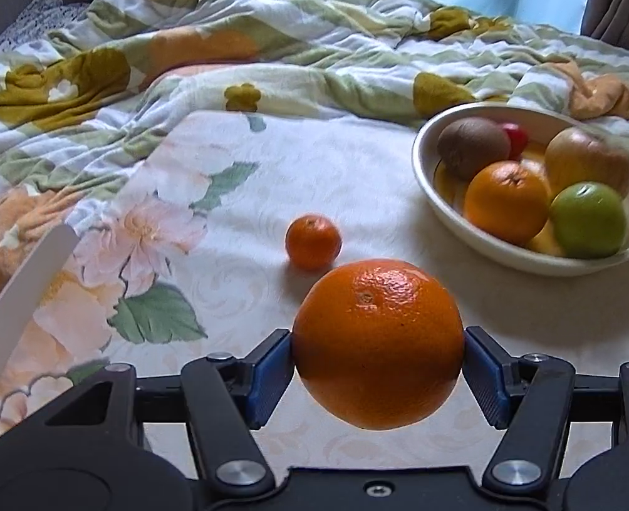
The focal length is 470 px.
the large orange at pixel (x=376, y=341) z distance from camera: 12.2cm
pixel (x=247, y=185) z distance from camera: 36.8cm
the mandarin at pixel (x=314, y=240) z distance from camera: 29.1cm
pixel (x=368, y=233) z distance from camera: 32.4cm
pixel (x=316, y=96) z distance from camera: 77.3cm
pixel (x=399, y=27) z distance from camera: 101.5cm
